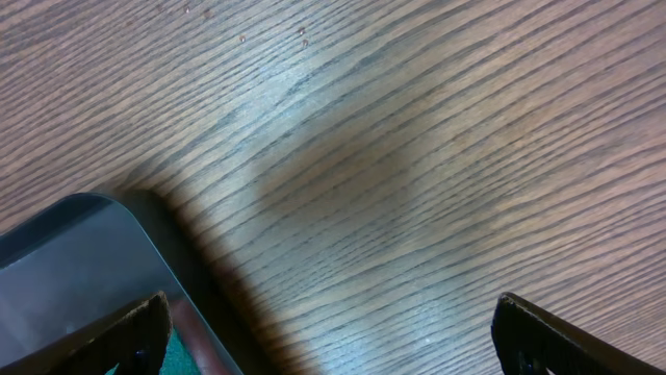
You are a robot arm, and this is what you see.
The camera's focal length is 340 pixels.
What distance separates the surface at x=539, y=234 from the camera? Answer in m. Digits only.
0.206
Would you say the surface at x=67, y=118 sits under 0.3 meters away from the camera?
yep
